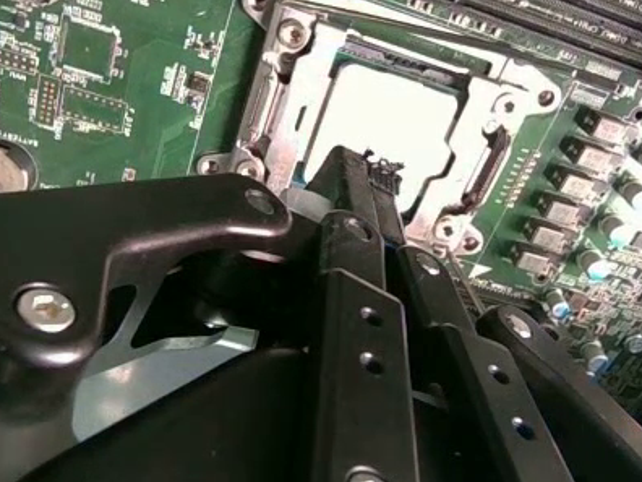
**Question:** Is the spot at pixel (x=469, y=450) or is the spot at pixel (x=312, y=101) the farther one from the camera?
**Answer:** the spot at pixel (x=312, y=101)

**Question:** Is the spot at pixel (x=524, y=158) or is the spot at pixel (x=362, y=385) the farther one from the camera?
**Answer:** the spot at pixel (x=524, y=158)

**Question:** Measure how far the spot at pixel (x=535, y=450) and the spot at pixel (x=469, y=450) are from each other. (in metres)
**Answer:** 0.008 meters

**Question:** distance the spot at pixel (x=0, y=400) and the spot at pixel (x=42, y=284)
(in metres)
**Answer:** 0.013 meters

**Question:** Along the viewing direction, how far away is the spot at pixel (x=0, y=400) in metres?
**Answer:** 0.067 meters

